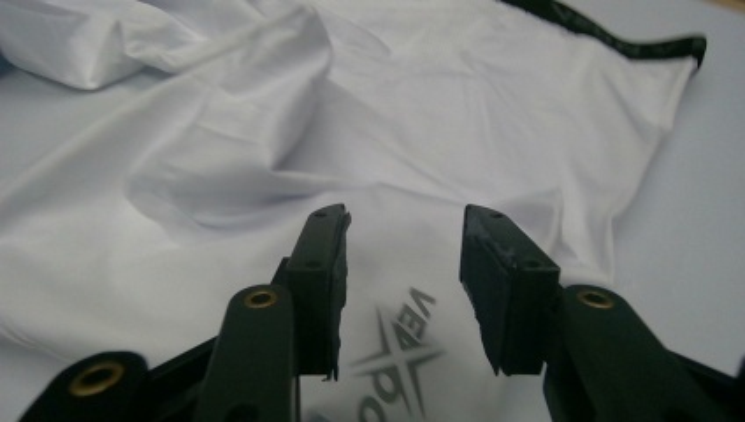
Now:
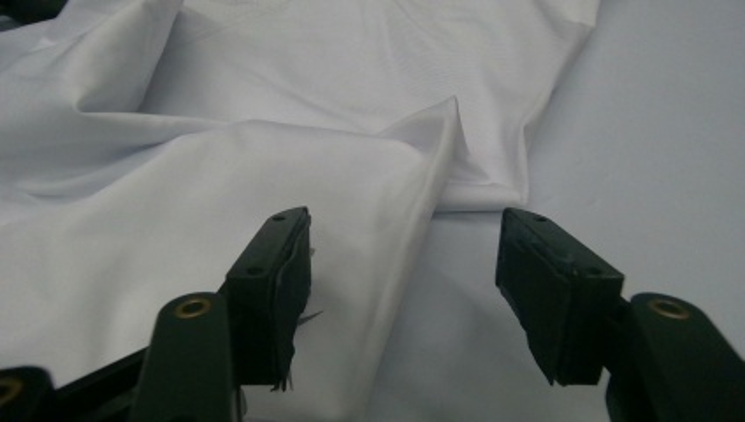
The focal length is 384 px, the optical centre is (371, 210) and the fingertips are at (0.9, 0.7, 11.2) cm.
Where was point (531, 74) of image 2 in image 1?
[615, 170]
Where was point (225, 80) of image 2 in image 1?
[350, 141]
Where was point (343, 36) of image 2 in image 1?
[448, 113]
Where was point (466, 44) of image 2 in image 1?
[556, 134]
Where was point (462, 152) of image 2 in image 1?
[560, 234]
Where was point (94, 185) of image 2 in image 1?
[251, 223]
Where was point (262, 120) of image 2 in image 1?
[386, 184]
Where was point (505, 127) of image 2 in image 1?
[591, 214]
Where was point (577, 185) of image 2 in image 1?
[657, 274]
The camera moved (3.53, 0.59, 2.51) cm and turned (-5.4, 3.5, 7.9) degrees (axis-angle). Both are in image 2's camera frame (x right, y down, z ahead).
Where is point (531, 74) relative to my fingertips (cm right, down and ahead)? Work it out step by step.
Same point in image 1: (615, 170)
Lens distortion: small
With the camera's turn undone = (615, 170) rotated by (5.4, -3.5, -7.9) degrees = (577, 104)
Disparity in x = 577 - 531 = 46 px
Pixels from centre = 577 - 371 = 206 px
Depth = (focal length * move right - pixels from centre * move ahead) / disparity = (384 * 3.53 - 206 * 2.51) / 46 = (1355.52 - 517.06) / 46 = 838.46 / 46 = 18.2 cm
Right of the camera = (x - centre x) * depth / focal length = (531 - 371) * 18.2 / 384 = 7.6 cm
Down from the camera = (y - centre y) * depth / focal length = (74 - 210) * 18.2 / 384 = -6.4 cm
From the fingertips = (right, down, depth) - fingertips = (7.6, -6.4, 18.2) - (0.9, 0.7, 11.2) = (6.7, -7.1, 7.0) cm
Would the fingertips close on that exact spot? no
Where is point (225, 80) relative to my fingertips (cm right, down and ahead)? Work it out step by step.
Same point in image 1: (350, 141)
Lens distortion: small
With the camera's turn undone = (350, 141) rotated by (5.4, -3.5, -7.9) degrees = (314, 108)
Disparity in x = 314 - 225 = 89 px
Pixels from centre = 314 - 371 = -57 px
Depth = (focal length * move right - pixels from centre * move ahead) / disparity = (384 * 3.53 - (-57) * 2.51) / 89 = (1355.52 - (-143.07)) / 89 = 1498.59 / 89 = 16.8 cm
Right of the camera = (x - centre x) * depth / focal length = (225 - 371) * 16.8 / 384 = -6.4 cm
Down from the camera = (y - centre y) * depth / focal length = (80 - 210) * 16.8 / 384 = -5.7 cm
From the fingertips = (right, down, depth) - fingertips = (-6.4, -5.7, 16.8) - (0.9, 0.7, 11.2) = (-7.3, -6.4, 5.6) cm
Would the fingertips close on that exact spot? no
